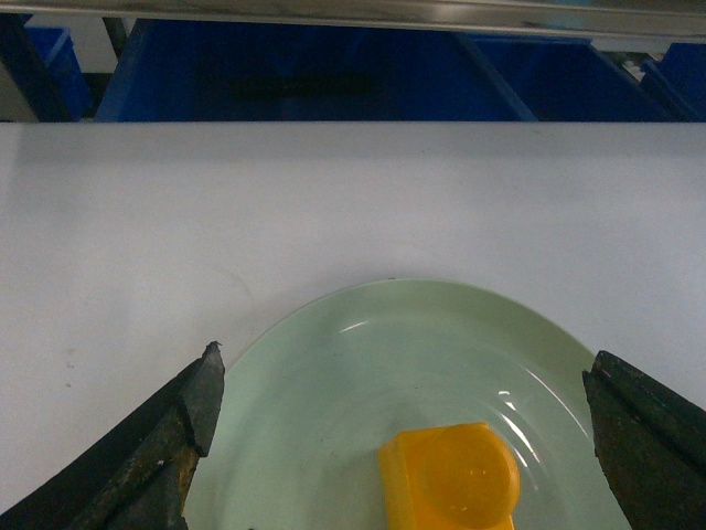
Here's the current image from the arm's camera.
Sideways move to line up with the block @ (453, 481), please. 1.5 centimeters right
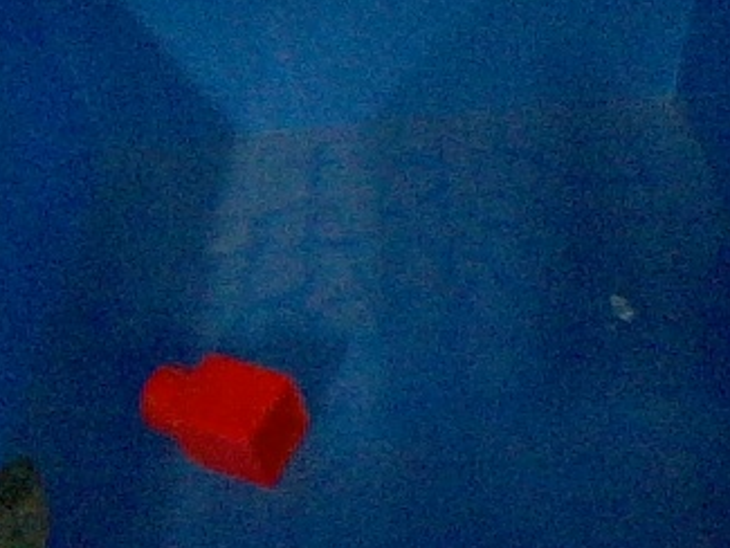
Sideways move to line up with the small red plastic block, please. 4.9 centimeters left
